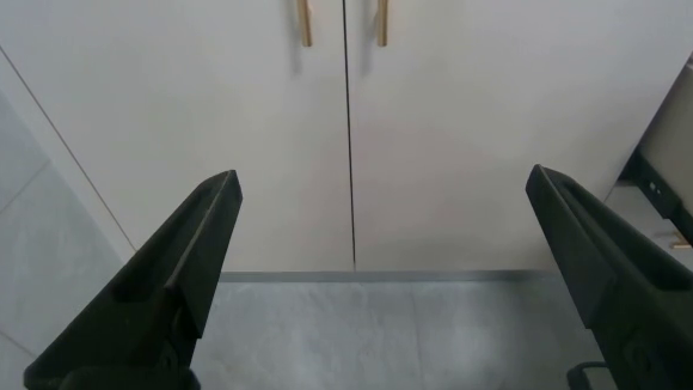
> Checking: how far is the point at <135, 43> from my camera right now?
Roughly 0.411 meters from the viewpoint.
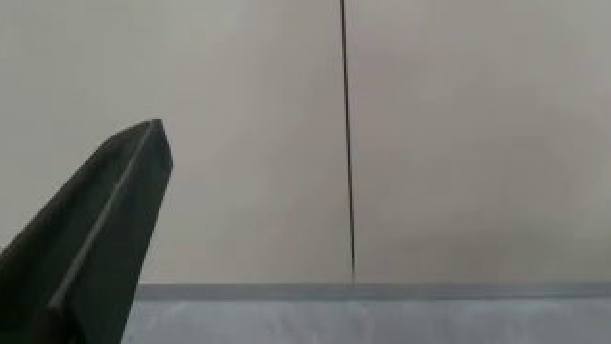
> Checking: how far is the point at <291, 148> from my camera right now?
Roughly 0.551 meters from the viewpoint.
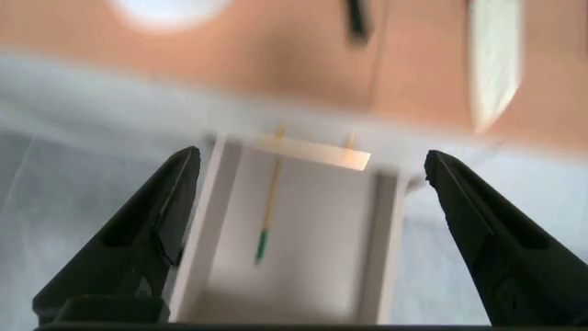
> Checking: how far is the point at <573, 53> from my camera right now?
Roughly 0.278 meters from the viewpoint.
